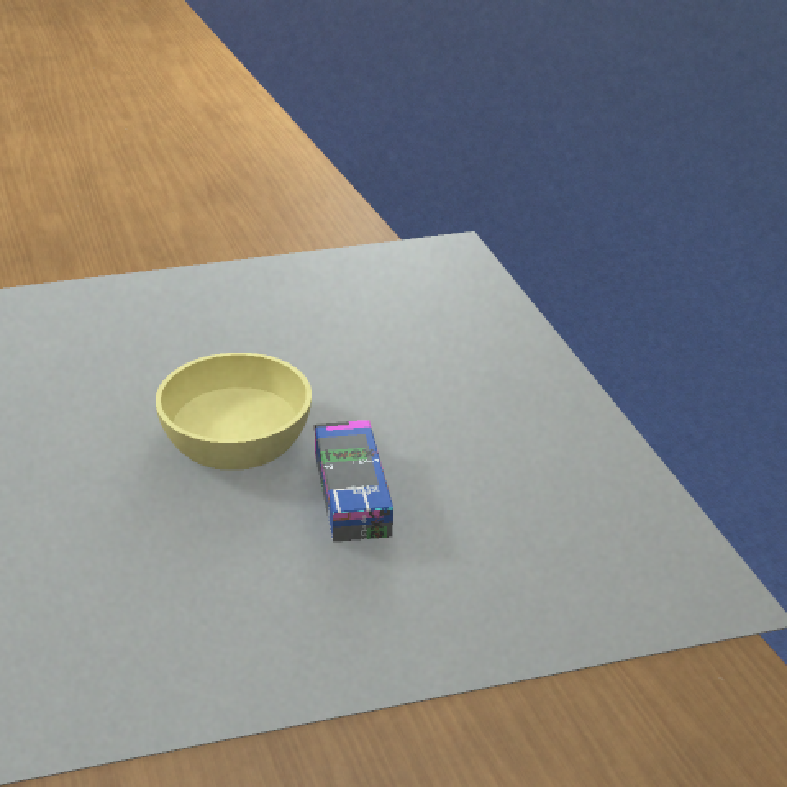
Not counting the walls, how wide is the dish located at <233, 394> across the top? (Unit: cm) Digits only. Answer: 7.6
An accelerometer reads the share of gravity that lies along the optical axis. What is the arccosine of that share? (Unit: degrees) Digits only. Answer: 55
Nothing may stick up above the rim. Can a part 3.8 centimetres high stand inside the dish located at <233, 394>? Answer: no
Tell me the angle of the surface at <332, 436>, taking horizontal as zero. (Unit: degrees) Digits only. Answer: 0
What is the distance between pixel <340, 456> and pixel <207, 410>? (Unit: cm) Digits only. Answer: 9.1
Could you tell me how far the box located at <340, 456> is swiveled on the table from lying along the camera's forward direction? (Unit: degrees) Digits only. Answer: 12
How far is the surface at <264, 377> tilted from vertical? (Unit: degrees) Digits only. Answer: 18
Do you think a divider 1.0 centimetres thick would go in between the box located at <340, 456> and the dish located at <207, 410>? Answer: no
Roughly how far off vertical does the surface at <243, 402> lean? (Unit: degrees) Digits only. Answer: 90
